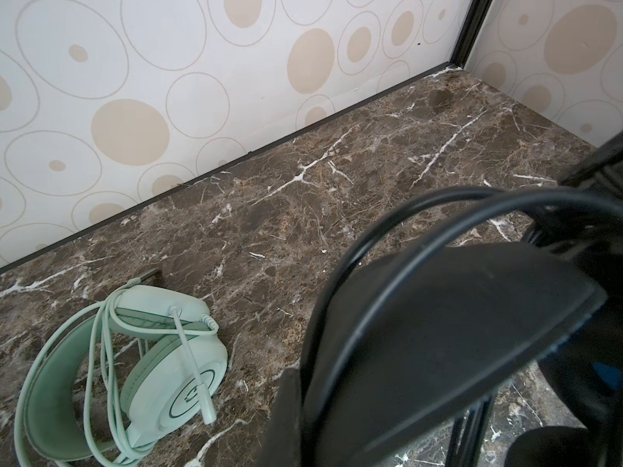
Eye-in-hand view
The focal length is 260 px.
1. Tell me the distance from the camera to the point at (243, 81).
45.0 cm
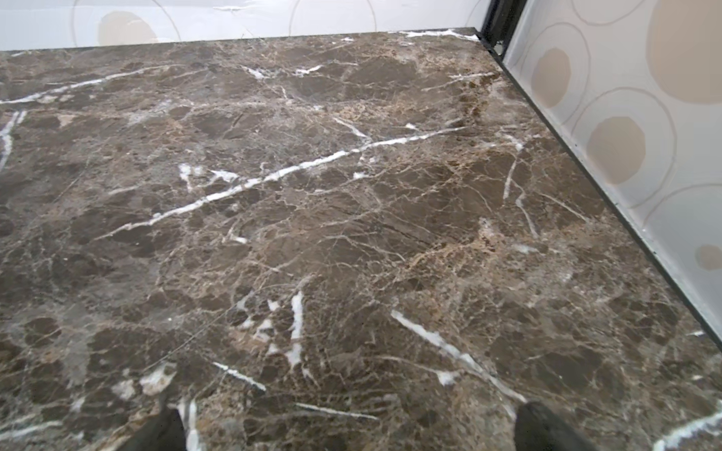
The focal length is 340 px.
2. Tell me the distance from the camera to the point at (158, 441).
8.0 cm
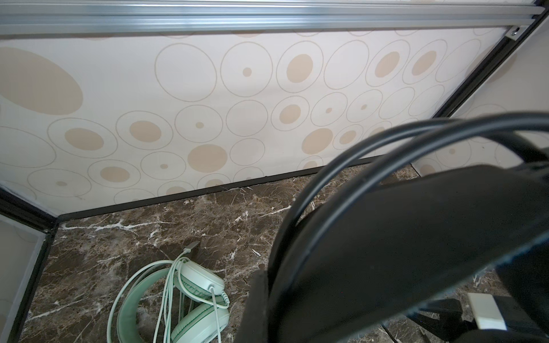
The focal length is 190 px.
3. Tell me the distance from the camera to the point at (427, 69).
49.8 cm
